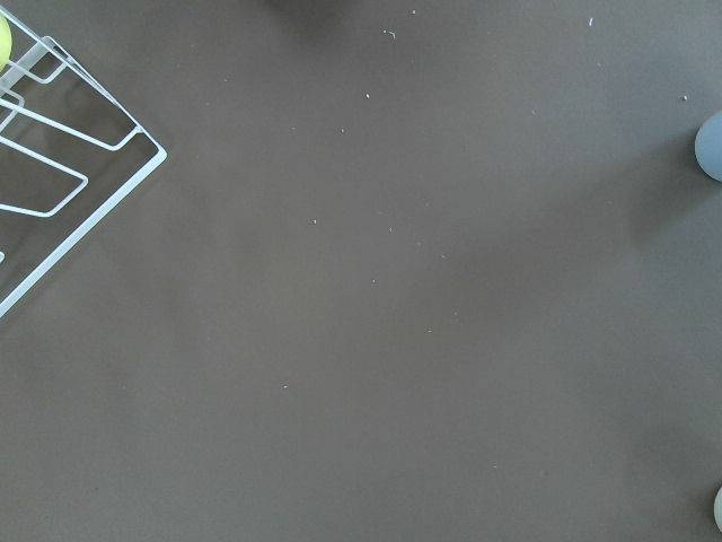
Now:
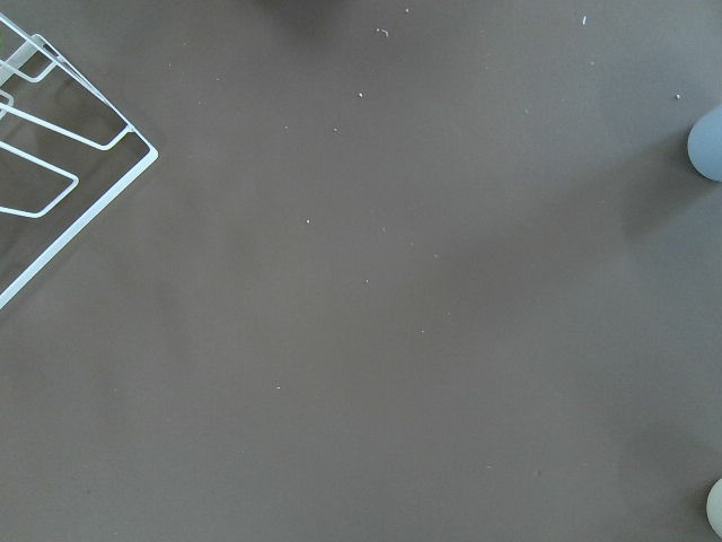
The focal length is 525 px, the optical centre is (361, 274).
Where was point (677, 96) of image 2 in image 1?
[684, 97]
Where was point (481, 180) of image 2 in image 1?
[487, 180]
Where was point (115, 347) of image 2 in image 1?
[123, 346]
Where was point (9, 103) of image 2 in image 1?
[20, 104]
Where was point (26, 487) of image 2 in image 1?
[34, 485]
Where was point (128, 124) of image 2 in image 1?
[137, 125]
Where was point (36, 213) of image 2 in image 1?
[46, 213]
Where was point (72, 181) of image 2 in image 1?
[82, 181]
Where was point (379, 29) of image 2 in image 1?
[386, 31]
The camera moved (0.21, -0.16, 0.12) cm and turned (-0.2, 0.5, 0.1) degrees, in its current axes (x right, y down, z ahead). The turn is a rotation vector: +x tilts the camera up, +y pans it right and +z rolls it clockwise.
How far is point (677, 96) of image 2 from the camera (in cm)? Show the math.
Match in image 1: (684, 97)
Lens distortion: small
With the camera's turn undone = (684, 97) rotated by (0.2, -0.5, -0.1) degrees = (678, 95)
Shift in x = 678 - 677 = 1 px, too small to triangulate
Estimated depth ~ 43.2 cm
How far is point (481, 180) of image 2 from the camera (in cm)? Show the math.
Match in image 1: (487, 180)
Lens distortion: small
With the camera's turn undone = (487, 180) rotated by (0.2, -0.5, -0.1) degrees = (482, 178)
Shift in y = 178 - 180 = -2 px, too small to triangulate
Estimated depth ~ 42.3 cm
